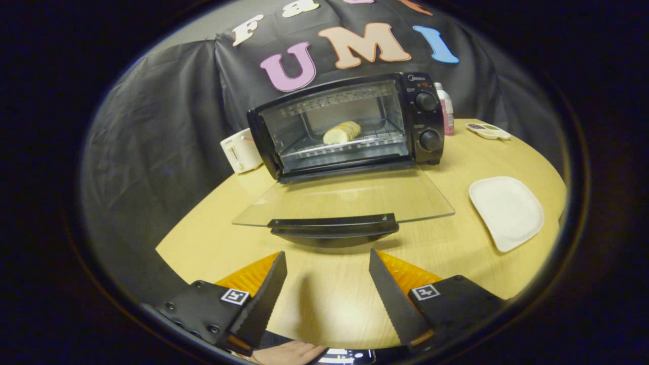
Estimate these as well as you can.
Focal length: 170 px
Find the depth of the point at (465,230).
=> The point at (465,230) lies at roughly 156 mm from the camera.
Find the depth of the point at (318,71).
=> The point at (318,71) lies at roughly 613 mm from the camera.
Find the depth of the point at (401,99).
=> The point at (401,99) lies at roughly 221 mm from the camera.
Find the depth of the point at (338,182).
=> The point at (338,182) lies at roughly 324 mm from the camera.
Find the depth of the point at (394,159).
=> The point at (394,159) lies at roughly 293 mm from the camera.
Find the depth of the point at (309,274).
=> The point at (309,274) lies at roughly 170 mm from the camera.
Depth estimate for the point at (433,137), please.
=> The point at (433,137) sits 238 mm from the camera.
